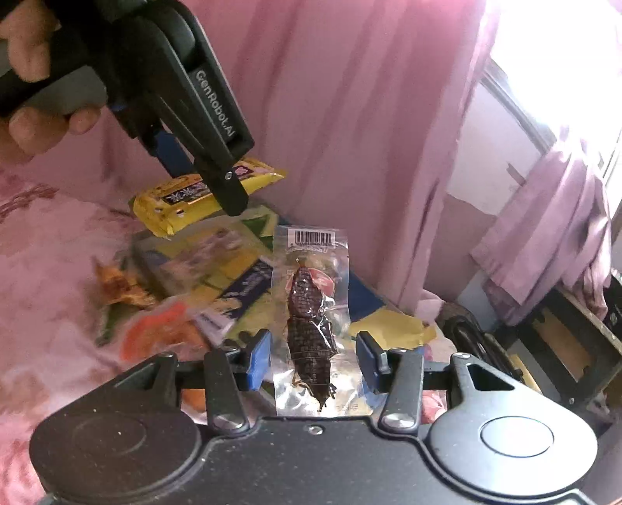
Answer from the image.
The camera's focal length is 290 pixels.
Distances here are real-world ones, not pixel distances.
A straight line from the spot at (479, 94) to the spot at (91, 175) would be 74 cm long.
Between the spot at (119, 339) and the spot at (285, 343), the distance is 19 cm.
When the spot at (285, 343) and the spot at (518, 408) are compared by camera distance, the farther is the spot at (285, 343).
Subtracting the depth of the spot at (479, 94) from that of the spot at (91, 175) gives -8 cm.
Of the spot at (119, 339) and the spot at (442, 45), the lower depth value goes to the spot at (119, 339).
